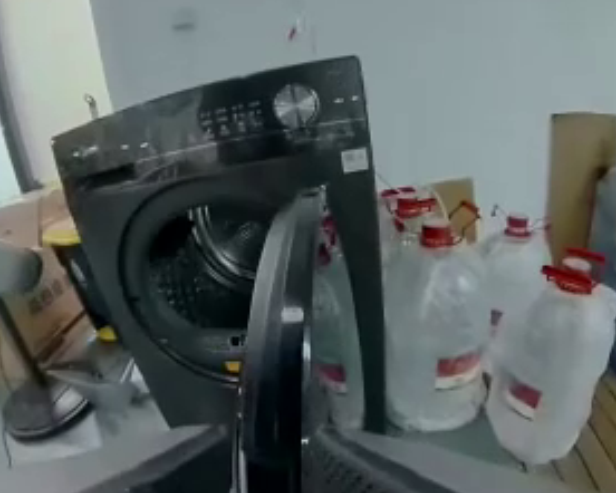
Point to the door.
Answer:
(280, 335)

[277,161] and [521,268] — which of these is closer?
[277,161]

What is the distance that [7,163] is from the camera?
164.6 cm

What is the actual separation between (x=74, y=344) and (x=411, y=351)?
4.942ft

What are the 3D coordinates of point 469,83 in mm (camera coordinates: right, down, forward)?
(605, -597, 1139)

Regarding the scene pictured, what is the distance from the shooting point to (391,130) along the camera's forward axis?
1223 millimetres

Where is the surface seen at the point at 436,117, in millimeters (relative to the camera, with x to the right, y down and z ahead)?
(482, -479, 1193)

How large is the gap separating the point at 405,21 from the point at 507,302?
0.996 meters

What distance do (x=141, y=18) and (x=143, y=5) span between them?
55 mm

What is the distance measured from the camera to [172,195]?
0.560m

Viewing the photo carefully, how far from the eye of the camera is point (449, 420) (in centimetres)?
79.0

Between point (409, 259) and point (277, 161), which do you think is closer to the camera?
point (277, 161)

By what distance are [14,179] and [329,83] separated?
2266 mm

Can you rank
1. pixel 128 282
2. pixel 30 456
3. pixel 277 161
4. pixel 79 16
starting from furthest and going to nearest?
pixel 79 16 > pixel 30 456 > pixel 128 282 > pixel 277 161

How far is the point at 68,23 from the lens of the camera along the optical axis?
132.4 cm

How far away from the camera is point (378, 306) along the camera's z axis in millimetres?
630

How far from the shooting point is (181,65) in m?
1.168

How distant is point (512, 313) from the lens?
0.781m
